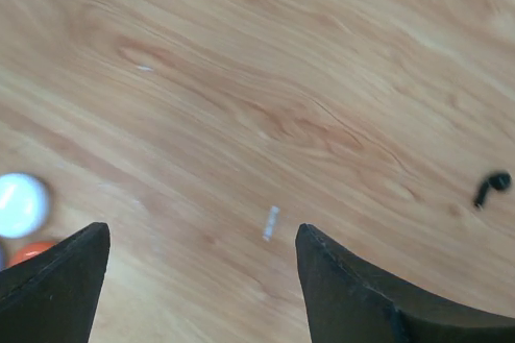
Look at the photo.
the black earbud @ (498, 181) left/right from fingers (cm; use signs: + is right): 21.2
the black earbud @ (498, 181) forward offset from the jaw tips along the tool axis (cm): 11.0
